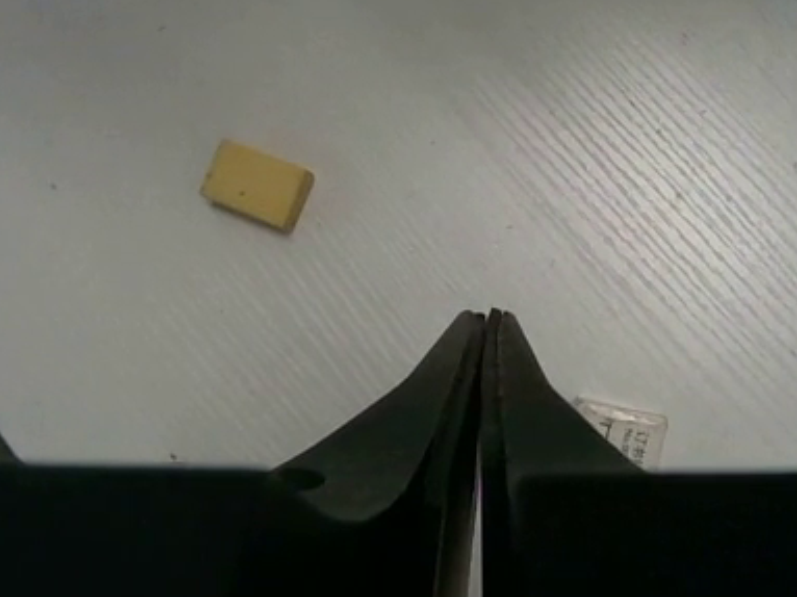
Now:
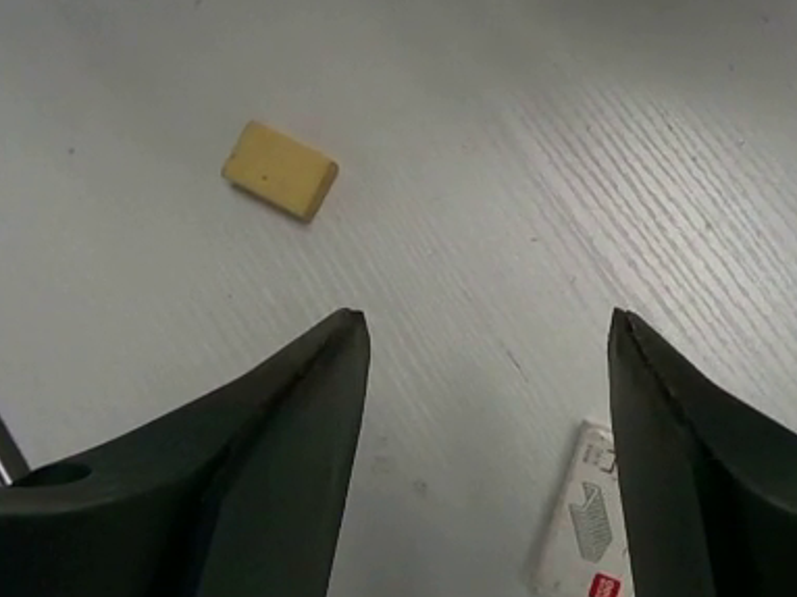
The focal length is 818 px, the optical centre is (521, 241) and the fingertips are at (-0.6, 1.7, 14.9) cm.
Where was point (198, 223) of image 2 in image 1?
[183, 244]
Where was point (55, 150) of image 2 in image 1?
[37, 187]
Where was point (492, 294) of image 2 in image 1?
[475, 284]
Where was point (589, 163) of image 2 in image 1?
[557, 146]
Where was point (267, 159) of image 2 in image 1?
[243, 175]
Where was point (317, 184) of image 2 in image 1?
[294, 195]
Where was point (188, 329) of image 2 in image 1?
[183, 347]
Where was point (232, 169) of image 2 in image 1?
[209, 188]
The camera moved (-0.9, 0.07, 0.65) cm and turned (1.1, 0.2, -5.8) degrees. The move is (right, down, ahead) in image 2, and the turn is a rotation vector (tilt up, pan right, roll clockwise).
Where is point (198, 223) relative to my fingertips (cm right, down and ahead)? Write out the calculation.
In image 1: (183, 244)
Lens distortion: small
Corrected for the turn = (183, 244) rotated by (-1.1, -0.2, 5.8) degrees = (180, 225)
Shift in x = 180 - 198 = -18 px
Pixels from centre = 180 - 521 = -341 px
Depth = (focal length * move right - pixels from centre * move ahead) / shift = (818 * (-0.9) - (-341) * 0.65) / (-18) = (-736.2 - (-221.65)) / (-18) = -514.55 / (-18) = 28.6 cm
Right of the camera = (x - centre x) * depth / focal length = (198 - 521) * 28.6 / 818 = -11.3 cm
Down from the camera = (y - centre y) * depth / focal length = (223 - 241) * 28.6 / 818 = -0.6 cm
From the fingertips = (right, down, depth) - fingertips = (-11.3, -0.6, 28.6) - (-0.6, 1.7, 14.9) = (-10.7, -2.3, 13.7) cm
Between the fingers? no
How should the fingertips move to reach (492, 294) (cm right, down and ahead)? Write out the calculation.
In image 1: (475, 284)
Lens distortion: small
Corrected for the turn = (475, 284) rotated by (-1.1, -0.2, 5.8) degrees = (467, 295)
Shift in x = 467 - 492 = -25 px
Pixels from centre = 467 - 521 = -54 px
Depth = (focal length * move right - pixels from centre * move ahead) / shift = (818 * (-0.9) - (-54) * 0.65) / (-25) = (-736.2 - (-35.1)) / (-25) = -701.1 / (-25) = 28.0 cm
Right of the camera = (x - centre x) * depth / focal length = (492 - 521) * 28.0 / 818 = -1.0 cm
Down from the camera = (y - centre y) * depth / focal length = (294 - 241) * 28.0 / 818 = 1.8 cm
From the fingertips = (right, down, depth) - fingertips = (-1.0, 1.8, 28.0) - (-0.6, 1.7, 14.9) = (-0.4, 0.1, 13.1) cm
Between the fingers? no
